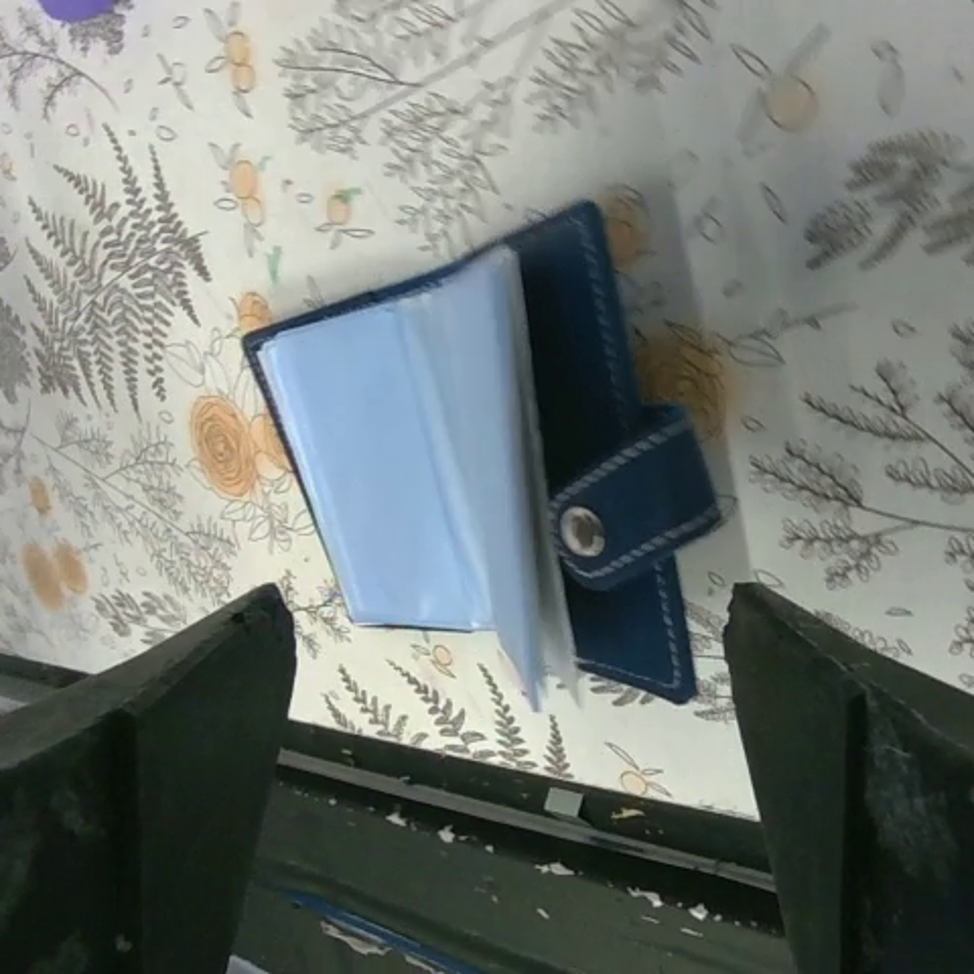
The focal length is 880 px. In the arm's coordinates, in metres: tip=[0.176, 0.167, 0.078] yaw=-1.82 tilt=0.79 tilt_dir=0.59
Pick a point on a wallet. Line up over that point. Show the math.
Wallet: pixel (508, 485)
Going straight down, the gripper lands at: (589, 553)
Offset right in the image ≈ -0.020 m
Offset up in the image ≈ 0.008 m
Image right, in the arm's axes = (cos(yaw), sin(yaw)) = (cos(-1.82), sin(-1.82)) = (-0.247, -0.969)
Image up, in the arm's axes = (-sin(yaw), cos(yaw)) = (0.969, -0.247)
Move = offset right * image right + offset up * image up = -0.020 * (-0.247, -0.969) + 0.008 * (0.969, -0.247) = (0.013, 0.017) m
New position = tip + move = (0.176, 0.167) + (0.013, 0.017) = (0.189, 0.184) m
Length of the move = sqrt(0.013^2 + 0.017^2) = 0.021 m
Lined up before the move (within 0.02 m)? 0.021 >= 0.02, so no
